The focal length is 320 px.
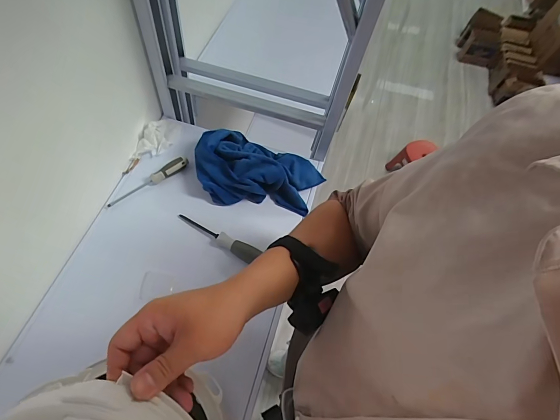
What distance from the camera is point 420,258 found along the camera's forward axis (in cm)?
25.3

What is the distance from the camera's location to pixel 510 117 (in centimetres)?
25.7

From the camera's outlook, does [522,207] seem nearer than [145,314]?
Yes

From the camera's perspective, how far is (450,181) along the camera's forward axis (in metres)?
0.26

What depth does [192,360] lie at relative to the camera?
26.0 cm

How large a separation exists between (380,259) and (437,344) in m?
0.08

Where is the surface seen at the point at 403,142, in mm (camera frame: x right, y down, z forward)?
(814, -454, 2223)

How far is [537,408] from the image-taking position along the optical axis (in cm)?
16.5

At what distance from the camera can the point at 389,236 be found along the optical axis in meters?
0.28

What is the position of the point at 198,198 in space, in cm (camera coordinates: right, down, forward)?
(-17.7, -2.5, 67.2)

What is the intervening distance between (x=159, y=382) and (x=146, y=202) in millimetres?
456

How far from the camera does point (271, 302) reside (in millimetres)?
341

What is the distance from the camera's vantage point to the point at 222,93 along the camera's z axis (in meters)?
0.70

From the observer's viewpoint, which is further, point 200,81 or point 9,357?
point 200,81

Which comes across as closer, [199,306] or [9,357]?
[199,306]

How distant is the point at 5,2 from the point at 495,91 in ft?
8.66

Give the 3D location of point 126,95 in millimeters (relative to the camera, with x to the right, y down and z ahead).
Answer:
(-339, -252, 676)

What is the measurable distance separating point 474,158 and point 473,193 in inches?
1.05

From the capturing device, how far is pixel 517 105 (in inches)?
10.33

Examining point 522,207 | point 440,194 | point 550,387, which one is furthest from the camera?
point 440,194

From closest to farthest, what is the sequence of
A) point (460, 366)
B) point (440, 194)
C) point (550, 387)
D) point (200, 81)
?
point (550, 387) → point (460, 366) → point (440, 194) → point (200, 81)

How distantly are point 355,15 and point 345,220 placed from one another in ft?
1.13

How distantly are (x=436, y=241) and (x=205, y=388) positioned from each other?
0.28m
